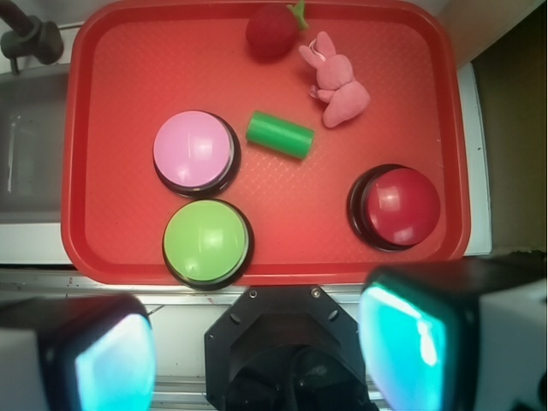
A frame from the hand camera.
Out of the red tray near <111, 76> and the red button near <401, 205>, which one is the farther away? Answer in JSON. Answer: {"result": "red tray"}
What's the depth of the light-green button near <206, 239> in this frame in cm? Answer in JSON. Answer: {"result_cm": 24.4}
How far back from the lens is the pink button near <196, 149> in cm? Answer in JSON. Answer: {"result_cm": 25.2}
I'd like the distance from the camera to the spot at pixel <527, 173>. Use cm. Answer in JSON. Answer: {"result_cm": 24.2}
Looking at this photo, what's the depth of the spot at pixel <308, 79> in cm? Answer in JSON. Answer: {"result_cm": 29.0}
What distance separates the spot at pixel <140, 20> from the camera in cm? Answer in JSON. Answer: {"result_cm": 29.2}
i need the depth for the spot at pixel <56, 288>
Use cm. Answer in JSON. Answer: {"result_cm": 27.6}
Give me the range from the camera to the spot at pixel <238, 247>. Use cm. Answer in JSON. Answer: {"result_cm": 24.5}
